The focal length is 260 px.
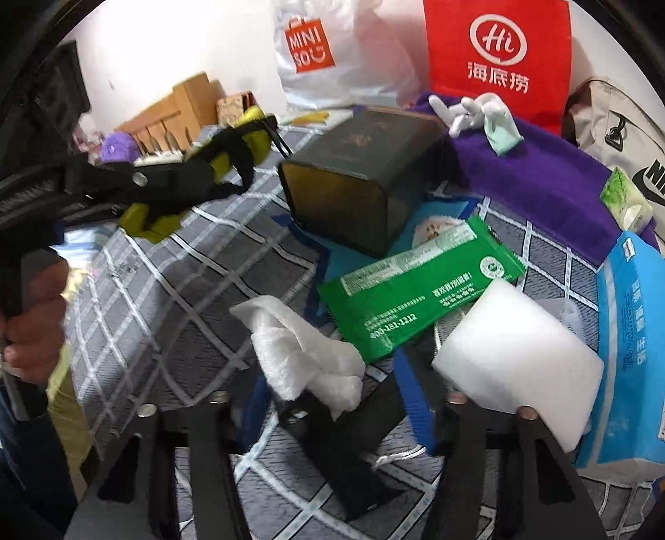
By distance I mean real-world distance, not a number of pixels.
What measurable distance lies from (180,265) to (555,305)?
0.943 feet

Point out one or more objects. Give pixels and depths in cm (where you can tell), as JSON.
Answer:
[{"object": "green packet", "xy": [415, 287], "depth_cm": 14.4}, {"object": "blue tissue pack", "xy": [631, 352]}, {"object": "white sponge block", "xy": [519, 366], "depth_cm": 7.9}, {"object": "crumpled white tissue", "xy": [299, 352], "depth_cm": 10.0}]

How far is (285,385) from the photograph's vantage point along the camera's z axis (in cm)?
9.2

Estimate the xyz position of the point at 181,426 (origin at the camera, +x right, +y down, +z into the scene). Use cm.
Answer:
(-5.0, 4.6, 6.0)

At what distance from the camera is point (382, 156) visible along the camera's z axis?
0.133m

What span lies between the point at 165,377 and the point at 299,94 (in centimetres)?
47.7

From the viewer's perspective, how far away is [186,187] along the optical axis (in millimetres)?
97

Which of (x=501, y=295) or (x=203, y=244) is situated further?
(x=203, y=244)

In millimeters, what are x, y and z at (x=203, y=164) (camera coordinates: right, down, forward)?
(-64, -56, 100)

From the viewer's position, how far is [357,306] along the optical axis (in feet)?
0.468

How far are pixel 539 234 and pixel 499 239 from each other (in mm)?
45

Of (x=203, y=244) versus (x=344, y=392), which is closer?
(x=344, y=392)

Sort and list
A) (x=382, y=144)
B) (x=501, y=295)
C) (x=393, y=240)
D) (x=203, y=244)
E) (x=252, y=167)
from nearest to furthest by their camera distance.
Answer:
(x=501, y=295)
(x=252, y=167)
(x=382, y=144)
(x=393, y=240)
(x=203, y=244)

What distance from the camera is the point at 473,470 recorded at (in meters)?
0.044

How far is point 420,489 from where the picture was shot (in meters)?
0.084

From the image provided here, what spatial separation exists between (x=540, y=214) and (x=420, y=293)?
0.443ft

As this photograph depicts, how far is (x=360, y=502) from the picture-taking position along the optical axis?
3.30 inches

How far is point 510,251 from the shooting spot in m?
0.143
